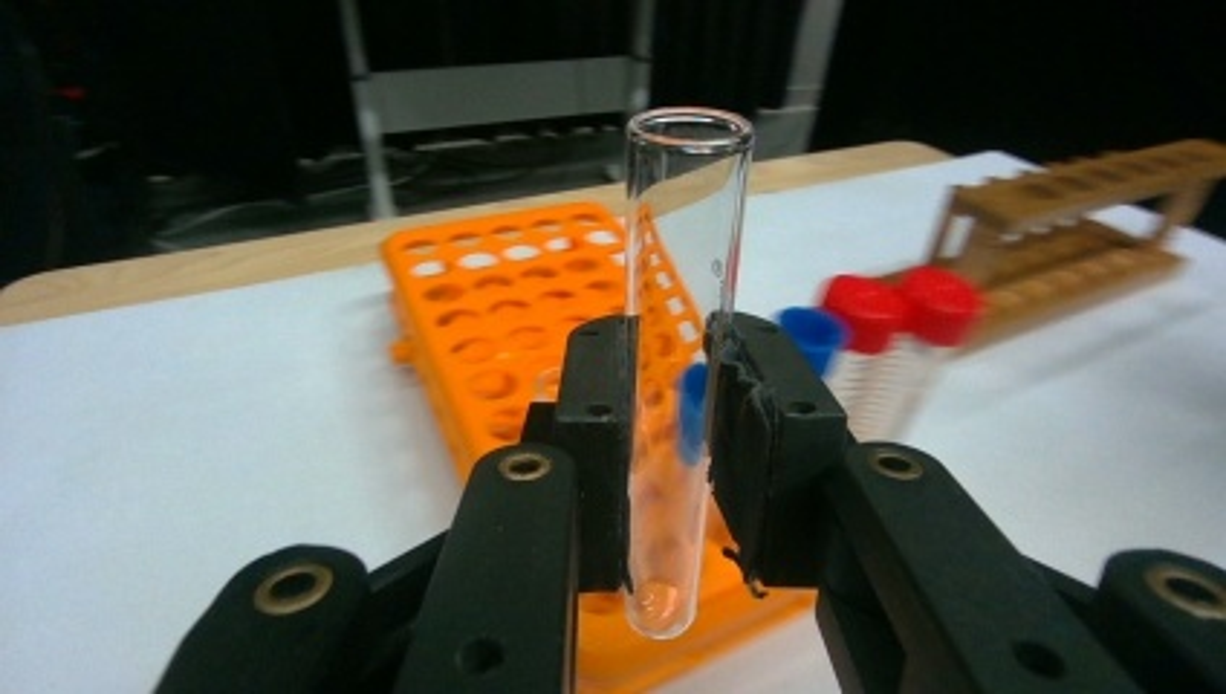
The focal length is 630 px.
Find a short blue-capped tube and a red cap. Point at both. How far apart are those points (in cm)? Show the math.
Short blue-capped tube: at (813, 328), depth: about 14.3 cm
Red cap: at (863, 299), depth: about 14.9 cm
Gap in the image plane: about 1.6 cm
Depth gap = 14.9 - 14.3 = 0.6 cm
Straight-line distance = sqrt(gap in the image plane^2 + depth gap^2) = sqrt(1.6^2 + 0.6^2) = 1.7 cm
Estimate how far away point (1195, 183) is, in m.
0.361
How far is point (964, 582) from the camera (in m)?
0.054
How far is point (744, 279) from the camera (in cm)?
39.5
